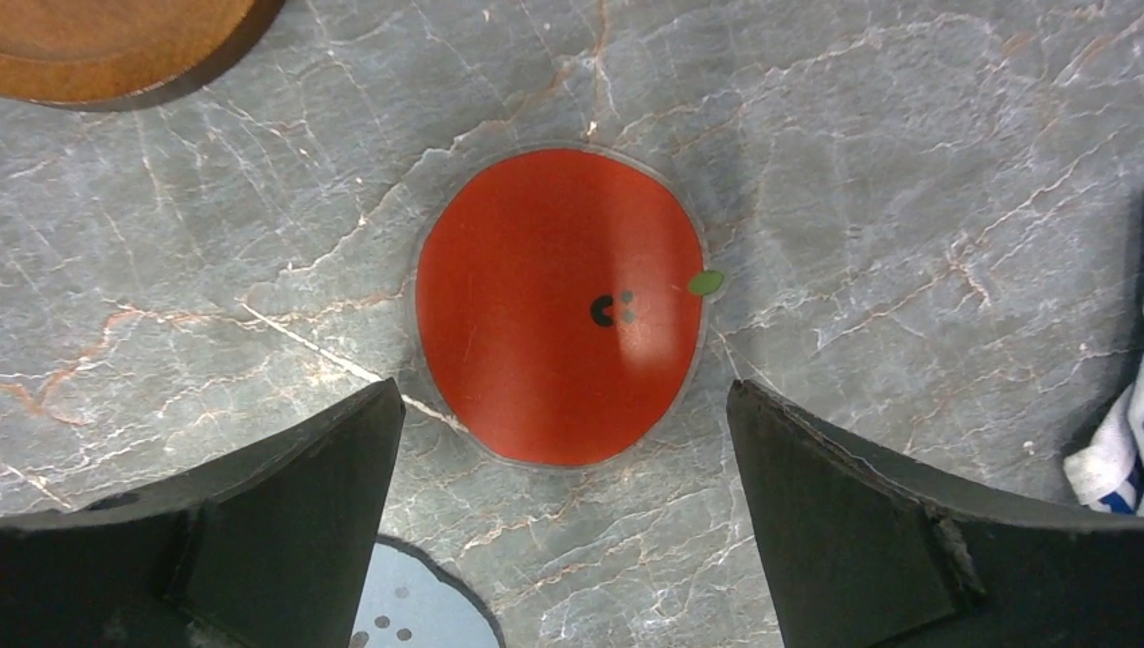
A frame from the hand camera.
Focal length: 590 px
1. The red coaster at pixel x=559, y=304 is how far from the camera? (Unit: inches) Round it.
Depth: 6 inches.
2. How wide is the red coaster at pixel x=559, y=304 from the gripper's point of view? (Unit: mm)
I'd estimate 81 millimetres.
